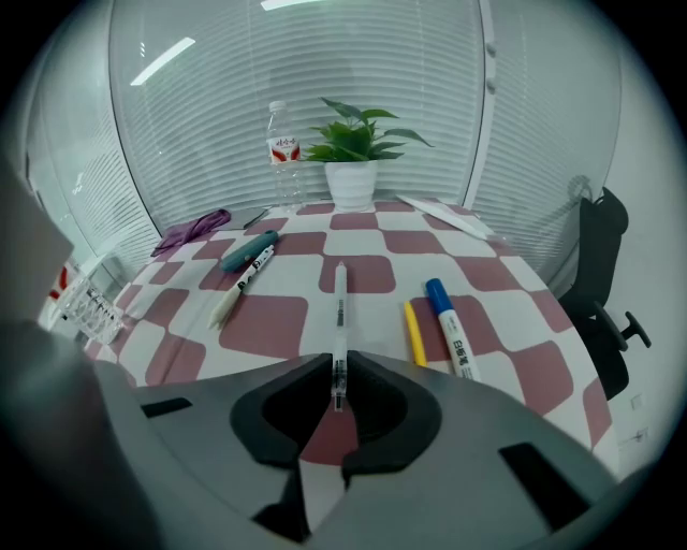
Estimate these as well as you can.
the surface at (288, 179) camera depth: 29.7 cm
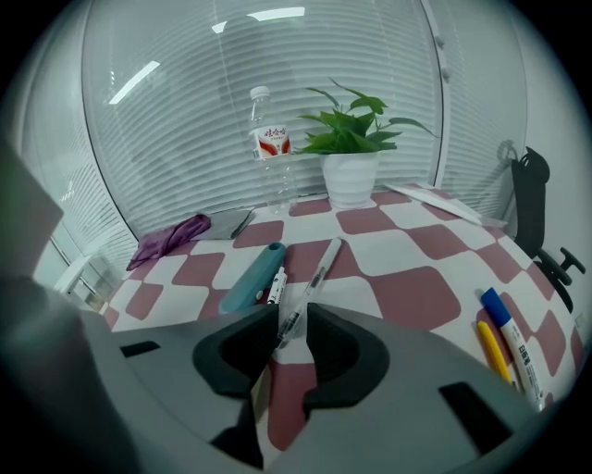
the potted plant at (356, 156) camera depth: 17.7 cm
